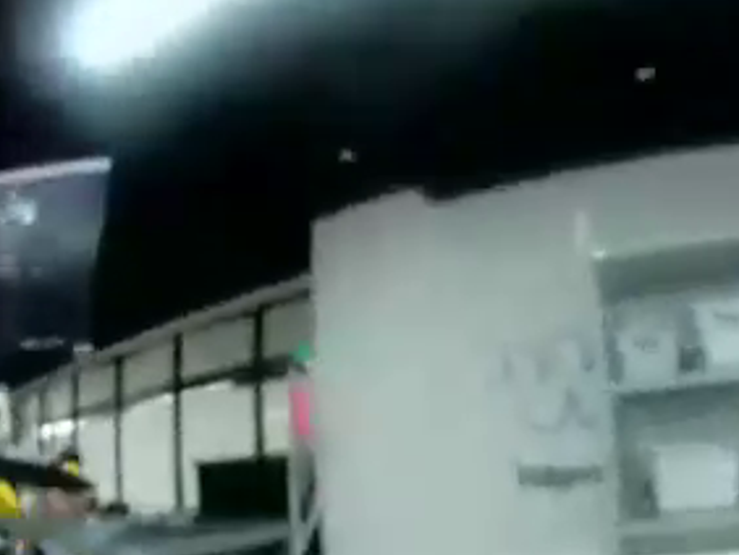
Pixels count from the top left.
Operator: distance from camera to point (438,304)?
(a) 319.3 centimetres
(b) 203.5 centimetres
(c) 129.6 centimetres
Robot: (a)
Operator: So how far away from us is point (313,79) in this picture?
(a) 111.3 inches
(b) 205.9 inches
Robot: (a)
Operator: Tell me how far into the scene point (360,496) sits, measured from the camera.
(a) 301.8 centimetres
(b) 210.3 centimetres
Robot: (a)
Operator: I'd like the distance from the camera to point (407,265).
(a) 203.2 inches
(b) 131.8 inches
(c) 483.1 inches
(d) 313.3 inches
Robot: (b)
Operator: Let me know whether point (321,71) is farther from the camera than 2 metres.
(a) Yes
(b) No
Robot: (a)
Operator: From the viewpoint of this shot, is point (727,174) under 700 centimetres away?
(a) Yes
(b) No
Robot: (a)
